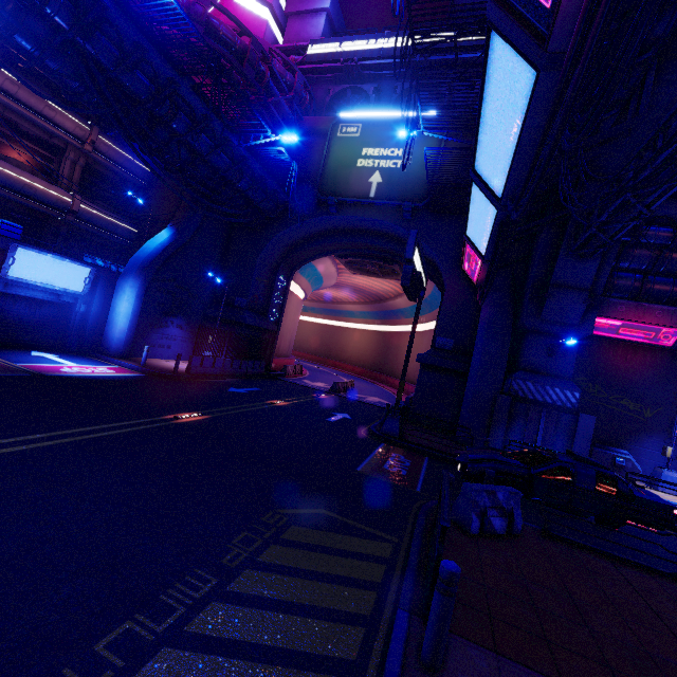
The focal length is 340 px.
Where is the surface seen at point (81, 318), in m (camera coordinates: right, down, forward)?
(-14.30, -1.09, 18.88)

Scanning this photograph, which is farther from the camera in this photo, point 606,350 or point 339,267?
point 339,267

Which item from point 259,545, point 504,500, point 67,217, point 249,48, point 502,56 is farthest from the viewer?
point 67,217

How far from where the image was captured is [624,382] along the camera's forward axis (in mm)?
17781

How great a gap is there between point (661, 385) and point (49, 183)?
118 feet

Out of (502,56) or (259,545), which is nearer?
(259,545)

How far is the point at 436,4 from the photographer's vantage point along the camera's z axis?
3178cm

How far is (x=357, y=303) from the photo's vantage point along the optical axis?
54344mm

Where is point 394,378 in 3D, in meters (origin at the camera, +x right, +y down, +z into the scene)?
(7.20, 5.15, 43.91)

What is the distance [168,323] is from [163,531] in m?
19.0

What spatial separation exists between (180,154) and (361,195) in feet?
34.5

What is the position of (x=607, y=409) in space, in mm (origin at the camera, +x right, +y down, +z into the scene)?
(14216, 3771, 17875)

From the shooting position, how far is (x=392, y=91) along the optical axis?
25.7 meters

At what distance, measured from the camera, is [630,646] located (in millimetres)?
4688

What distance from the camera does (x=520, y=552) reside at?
264 inches

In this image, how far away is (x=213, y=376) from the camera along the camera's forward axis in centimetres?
1981

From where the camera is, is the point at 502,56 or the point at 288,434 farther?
the point at 288,434

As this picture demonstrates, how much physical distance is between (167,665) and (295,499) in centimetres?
403

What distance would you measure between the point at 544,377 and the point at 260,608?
53.6 feet

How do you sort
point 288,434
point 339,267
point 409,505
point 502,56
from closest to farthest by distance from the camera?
point 502,56, point 409,505, point 288,434, point 339,267

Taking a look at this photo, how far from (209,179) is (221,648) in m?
20.3

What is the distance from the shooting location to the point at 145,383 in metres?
14.8

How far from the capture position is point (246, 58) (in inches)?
710
